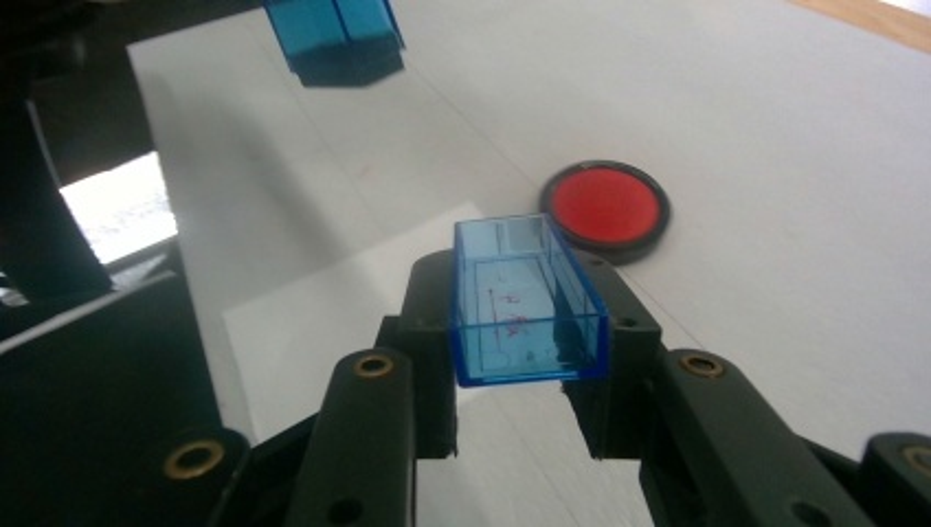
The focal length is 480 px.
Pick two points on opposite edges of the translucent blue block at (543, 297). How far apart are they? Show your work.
Physical size: about 2.5 cm
Edges: (453, 304), (595, 294)
Size in pixels = sqrt((595 - 453)^2 + (304 - 294)^2) = 142 px
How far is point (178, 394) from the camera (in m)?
0.223
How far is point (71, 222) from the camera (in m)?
0.402
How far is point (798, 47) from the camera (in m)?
0.355
